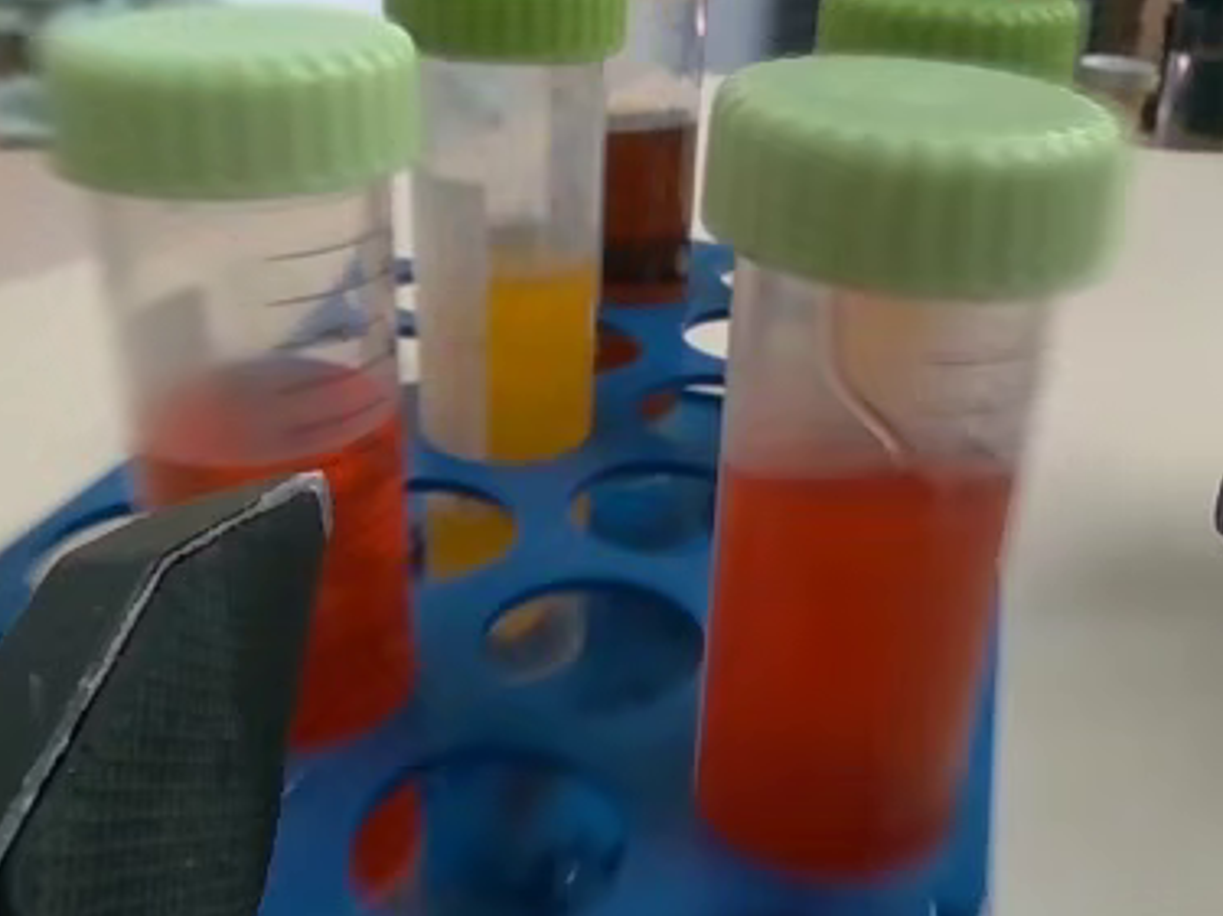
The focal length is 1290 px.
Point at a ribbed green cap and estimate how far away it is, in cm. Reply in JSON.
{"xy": [187, 99], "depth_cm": 11.3}
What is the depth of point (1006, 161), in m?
0.097
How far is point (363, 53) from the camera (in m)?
0.122
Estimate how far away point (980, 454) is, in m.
0.112
